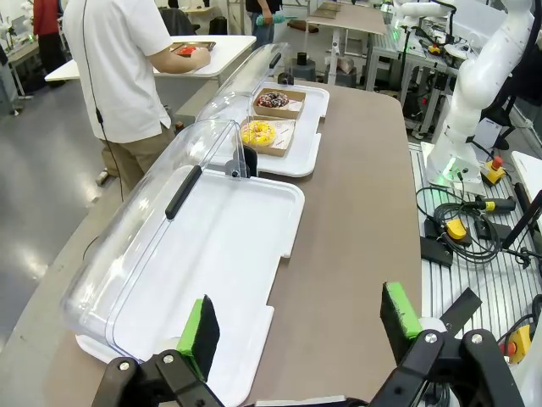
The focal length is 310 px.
What depth would a depth sensor at the camera report for the surface at (528,281) in centimetres? Number only. 65.0
From the camera's point of view, how much farther is the surface at (7,148) than the surface at (23,204) in centimetres? Number only. 51.8
does the surface at (503,253) exceed 110 cm in distance from the camera
Reply YES or NO. NO
In this photo, does the surface at (366,167) lie less than 100 cm from the point the shot was taken from? Reply YES or NO. YES
